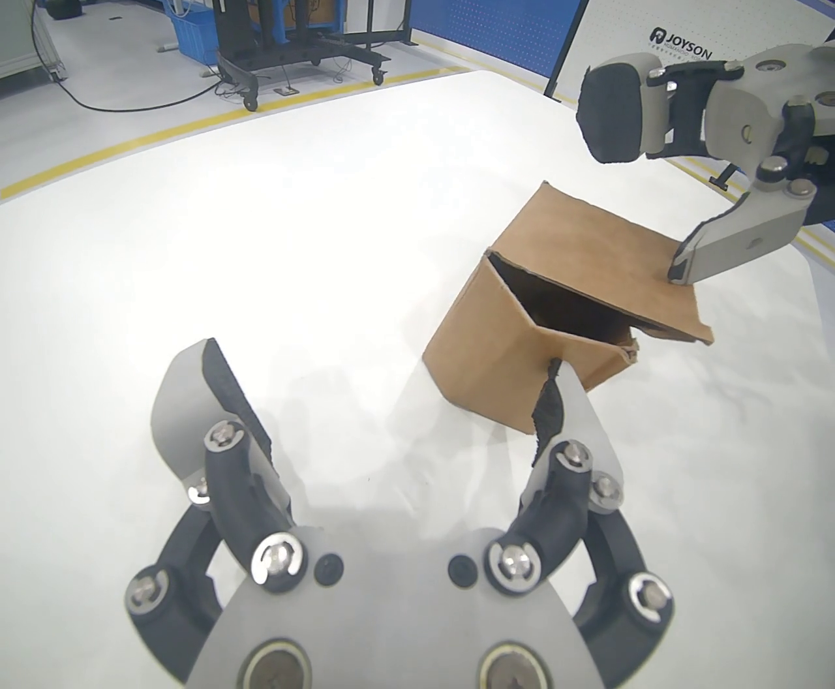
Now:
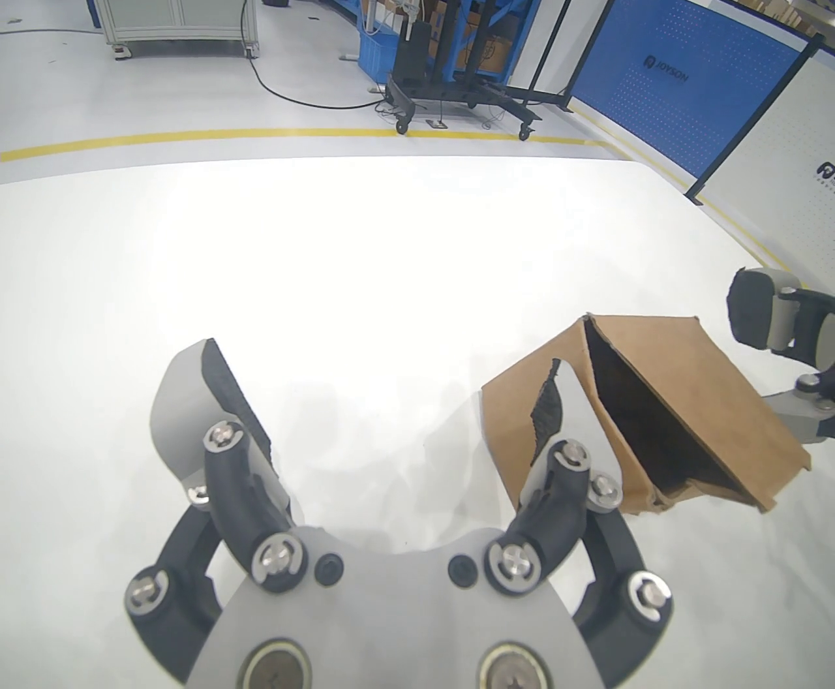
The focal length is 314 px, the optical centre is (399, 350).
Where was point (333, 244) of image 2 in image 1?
[199, 231]
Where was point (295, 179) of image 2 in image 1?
[134, 178]
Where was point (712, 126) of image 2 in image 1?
[547, 24]
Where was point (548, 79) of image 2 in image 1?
[383, 16]
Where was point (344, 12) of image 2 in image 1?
[147, 2]
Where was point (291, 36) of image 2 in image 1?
[97, 44]
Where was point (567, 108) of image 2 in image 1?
[411, 42]
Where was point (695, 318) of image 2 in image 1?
[554, 182]
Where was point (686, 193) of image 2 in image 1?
[545, 93]
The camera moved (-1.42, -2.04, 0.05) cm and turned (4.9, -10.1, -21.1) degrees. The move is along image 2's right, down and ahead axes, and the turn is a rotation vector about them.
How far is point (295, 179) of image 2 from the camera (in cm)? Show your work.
In image 1: (134, 178)
Lens distortion: too large to triangulate
Depth by eye ≈ 27.0 cm
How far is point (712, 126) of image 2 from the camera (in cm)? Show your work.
In image 1: (547, 24)
Lens distortion: too large to triangulate
Depth by eye ≈ 202.9 cm
